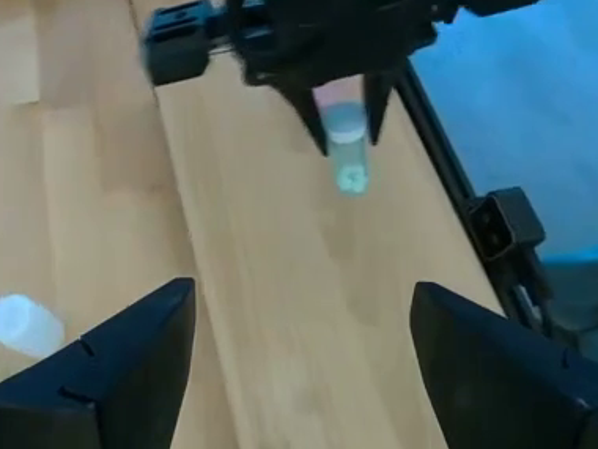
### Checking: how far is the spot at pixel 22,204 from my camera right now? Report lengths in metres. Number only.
0.414

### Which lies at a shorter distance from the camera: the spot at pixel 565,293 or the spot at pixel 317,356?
spot at pixel 317,356

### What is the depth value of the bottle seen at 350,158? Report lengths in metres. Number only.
0.310

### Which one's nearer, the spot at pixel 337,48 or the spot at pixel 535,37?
spot at pixel 337,48

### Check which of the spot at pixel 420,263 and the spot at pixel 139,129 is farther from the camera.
spot at pixel 139,129

